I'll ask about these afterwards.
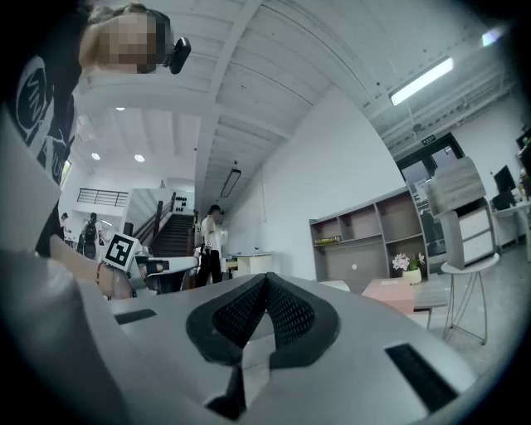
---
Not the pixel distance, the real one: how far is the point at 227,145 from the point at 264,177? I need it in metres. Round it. about 1.0m
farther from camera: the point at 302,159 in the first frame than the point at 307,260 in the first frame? yes
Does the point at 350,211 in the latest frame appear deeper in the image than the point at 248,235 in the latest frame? no
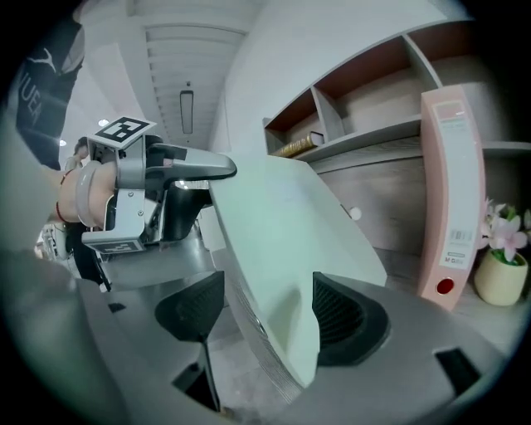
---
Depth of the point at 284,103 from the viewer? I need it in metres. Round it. about 0.6m
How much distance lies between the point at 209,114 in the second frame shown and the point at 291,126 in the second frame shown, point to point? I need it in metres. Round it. about 2.7m
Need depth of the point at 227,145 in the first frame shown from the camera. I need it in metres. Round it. about 2.1m
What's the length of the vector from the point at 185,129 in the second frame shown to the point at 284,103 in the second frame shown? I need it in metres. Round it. about 2.5m
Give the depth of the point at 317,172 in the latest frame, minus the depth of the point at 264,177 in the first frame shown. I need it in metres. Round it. -2.0m
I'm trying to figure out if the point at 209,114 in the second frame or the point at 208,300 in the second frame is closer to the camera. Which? the point at 208,300 in the second frame
